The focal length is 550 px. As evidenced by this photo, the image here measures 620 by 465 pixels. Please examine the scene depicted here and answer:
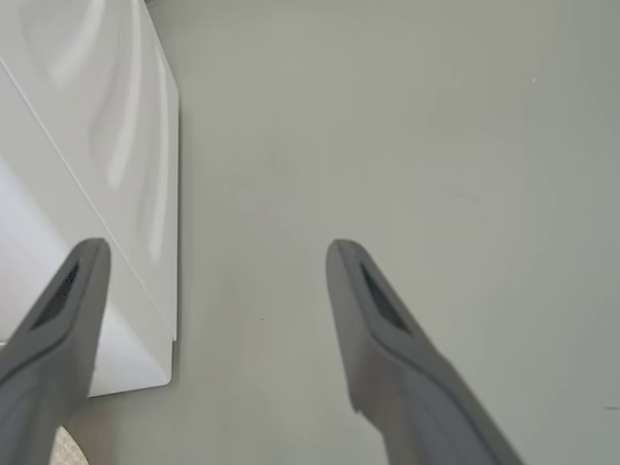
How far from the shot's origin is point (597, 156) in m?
0.602

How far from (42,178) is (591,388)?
422 mm

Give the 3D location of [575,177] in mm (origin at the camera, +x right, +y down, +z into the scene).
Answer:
(252, -54, 589)

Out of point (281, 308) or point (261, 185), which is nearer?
point (281, 308)

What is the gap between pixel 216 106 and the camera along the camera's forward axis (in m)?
0.758

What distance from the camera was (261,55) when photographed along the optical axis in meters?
0.823

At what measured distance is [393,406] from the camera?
83 millimetres

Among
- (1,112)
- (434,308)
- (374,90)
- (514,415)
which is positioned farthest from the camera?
(374,90)

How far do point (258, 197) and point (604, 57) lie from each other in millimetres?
430

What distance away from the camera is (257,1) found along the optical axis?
93.3 centimetres

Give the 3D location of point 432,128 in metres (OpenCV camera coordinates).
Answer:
(0.134, -0.119, 0.663)

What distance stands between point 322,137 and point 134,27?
25.8 cm

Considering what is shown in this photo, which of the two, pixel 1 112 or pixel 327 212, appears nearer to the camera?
pixel 1 112

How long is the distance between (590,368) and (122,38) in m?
0.506

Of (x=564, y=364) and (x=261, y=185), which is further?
(x=261, y=185)

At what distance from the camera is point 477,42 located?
75.3cm

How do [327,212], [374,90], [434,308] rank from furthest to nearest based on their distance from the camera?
[374,90], [327,212], [434,308]

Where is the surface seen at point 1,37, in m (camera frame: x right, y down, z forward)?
(-0.170, -0.109, 0.275)

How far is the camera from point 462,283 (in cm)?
52.9

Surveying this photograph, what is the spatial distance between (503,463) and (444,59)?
2.397 feet

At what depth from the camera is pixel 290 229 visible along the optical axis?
1.953ft

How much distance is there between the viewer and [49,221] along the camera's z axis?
29.7cm

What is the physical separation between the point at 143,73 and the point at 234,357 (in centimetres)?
32.7
